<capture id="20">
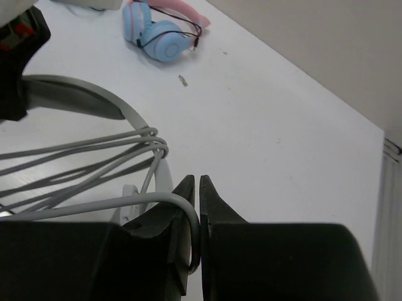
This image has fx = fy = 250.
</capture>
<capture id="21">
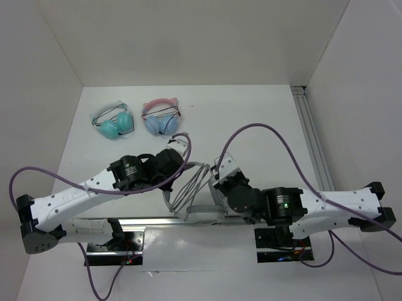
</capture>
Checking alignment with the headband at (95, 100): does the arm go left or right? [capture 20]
left
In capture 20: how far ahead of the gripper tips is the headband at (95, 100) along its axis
0.075 m
